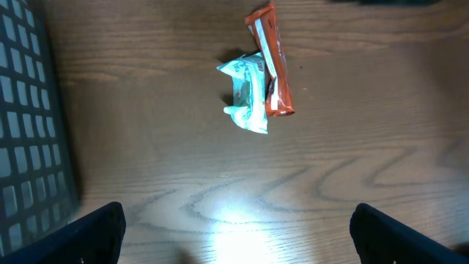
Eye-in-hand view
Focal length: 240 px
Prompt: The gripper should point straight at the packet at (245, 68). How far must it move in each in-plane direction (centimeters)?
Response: 1.3 right, 0.5 up

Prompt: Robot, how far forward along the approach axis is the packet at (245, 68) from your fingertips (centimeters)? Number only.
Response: 27.1

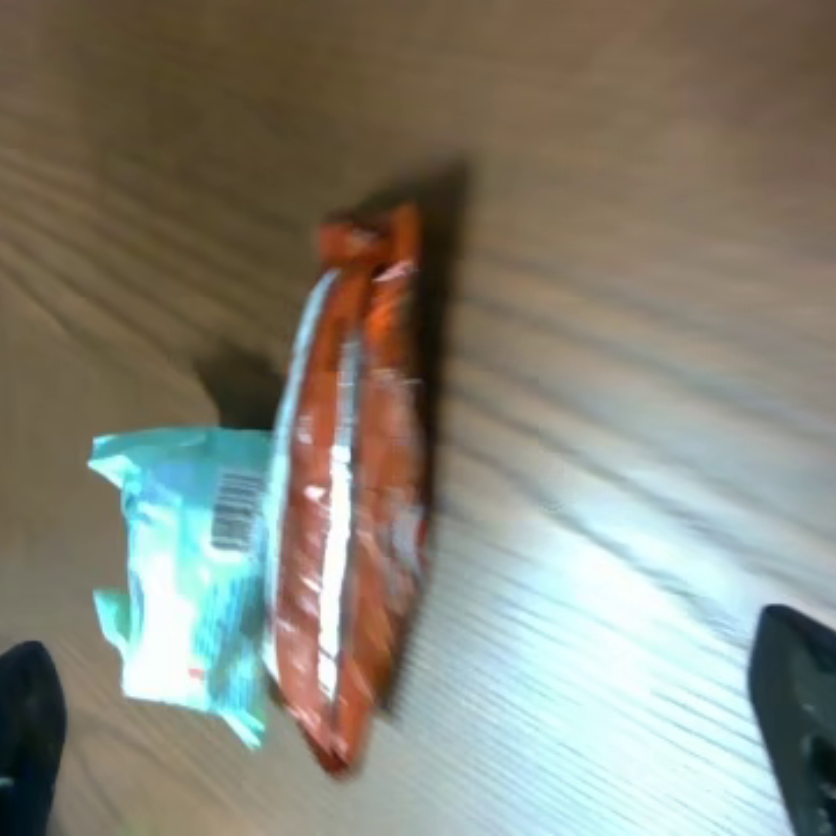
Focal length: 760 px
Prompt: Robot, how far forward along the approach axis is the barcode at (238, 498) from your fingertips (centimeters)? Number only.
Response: 12.0

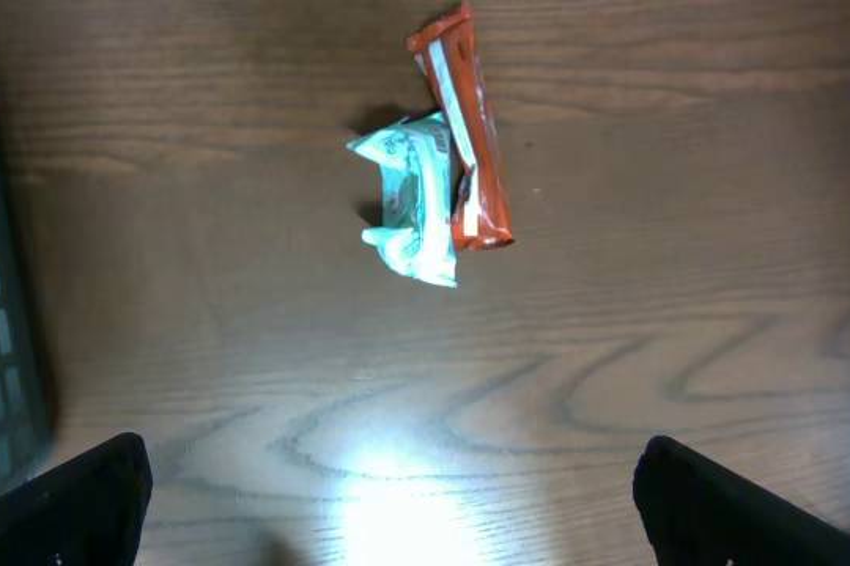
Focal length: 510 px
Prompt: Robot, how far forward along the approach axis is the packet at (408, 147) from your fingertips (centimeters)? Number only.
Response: 27.1

